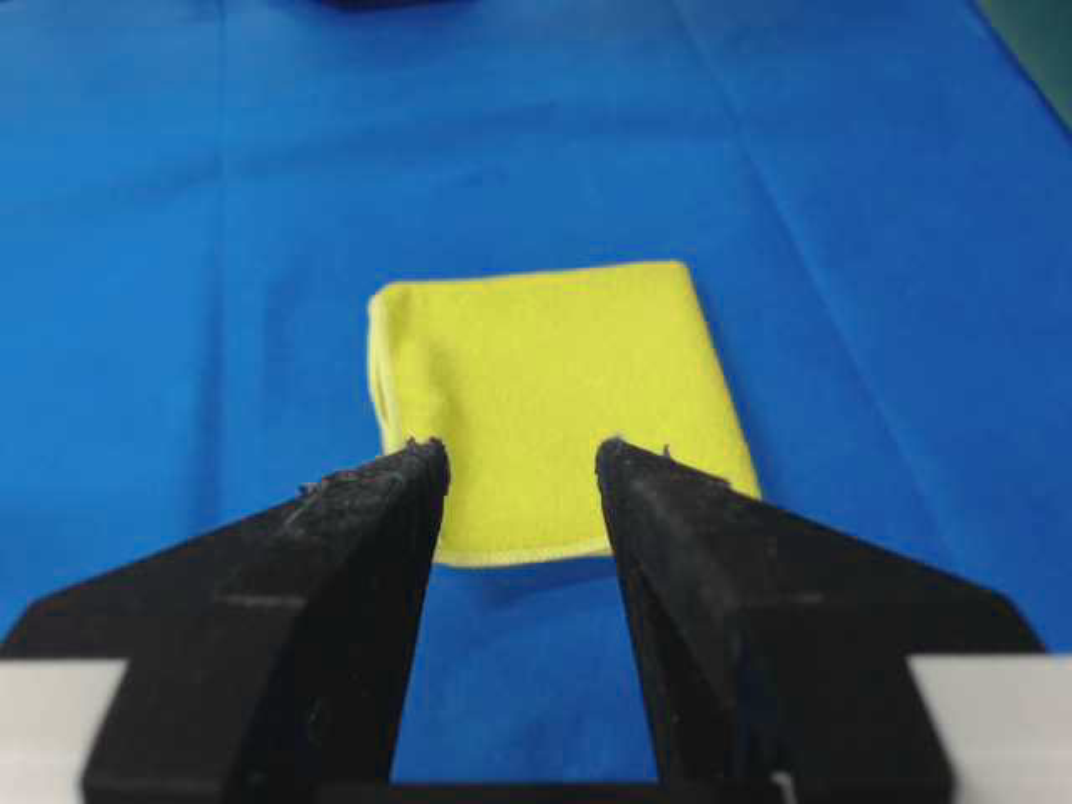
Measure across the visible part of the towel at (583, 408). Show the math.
Real span ≈ 14.5 cm
Edges: (381, 431), (727, 393)
Span in pixels = √((727 − 381)² + (431 − 393)²) = 348 px
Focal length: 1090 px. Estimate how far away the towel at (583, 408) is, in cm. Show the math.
Distance from the camera = focal length × real span / span in pixels = 1090 × 14.5 / 348 = 45.4 cm
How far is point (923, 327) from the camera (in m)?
0.493
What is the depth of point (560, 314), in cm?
48.3
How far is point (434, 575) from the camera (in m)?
0.415
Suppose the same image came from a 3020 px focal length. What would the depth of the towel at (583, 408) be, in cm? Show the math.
Distance from the camera = focal length × real span / span in pixels = 3020 × 14.5 / 348 = 125.8 cm
